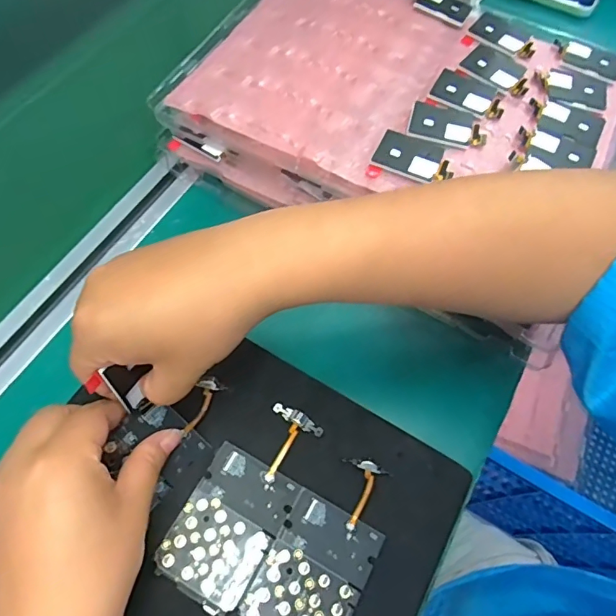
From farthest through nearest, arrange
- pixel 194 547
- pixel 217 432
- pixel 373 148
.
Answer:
1. pixel 373 148
2. pixel 217 432
3. pixel 194 547

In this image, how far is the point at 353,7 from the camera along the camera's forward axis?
0.425 m

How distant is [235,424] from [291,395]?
1.61 inches

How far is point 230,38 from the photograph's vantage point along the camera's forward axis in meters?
0.403

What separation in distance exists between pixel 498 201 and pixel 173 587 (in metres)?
0.264

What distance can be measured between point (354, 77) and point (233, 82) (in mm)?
98

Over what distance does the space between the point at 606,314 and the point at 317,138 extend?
0.756ft

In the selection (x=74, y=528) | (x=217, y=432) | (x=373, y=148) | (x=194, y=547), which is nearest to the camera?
(x=74, y=528)

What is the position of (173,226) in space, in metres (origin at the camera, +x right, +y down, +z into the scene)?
(-0.109, -0.066, 0.385)

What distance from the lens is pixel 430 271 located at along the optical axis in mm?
214

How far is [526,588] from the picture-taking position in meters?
0.340

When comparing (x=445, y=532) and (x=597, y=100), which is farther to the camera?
(x=597, y=100)

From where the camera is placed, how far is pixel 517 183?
0.737 feet

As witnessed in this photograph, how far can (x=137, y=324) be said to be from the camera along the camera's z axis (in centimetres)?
21.2

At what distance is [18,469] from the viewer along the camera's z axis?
214mm

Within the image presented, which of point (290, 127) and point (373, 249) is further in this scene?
point (290, 127)

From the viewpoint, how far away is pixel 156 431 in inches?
11.06

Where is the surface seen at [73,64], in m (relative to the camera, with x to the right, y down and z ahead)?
(-0.233, -0.241, 0.473)

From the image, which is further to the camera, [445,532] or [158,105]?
[158,105]

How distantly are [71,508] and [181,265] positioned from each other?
0.386 feet

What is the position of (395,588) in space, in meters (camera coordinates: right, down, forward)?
(0.050, 0.161, 0.271)

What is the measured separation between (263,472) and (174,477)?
0.054m

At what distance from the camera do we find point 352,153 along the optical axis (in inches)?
13.83
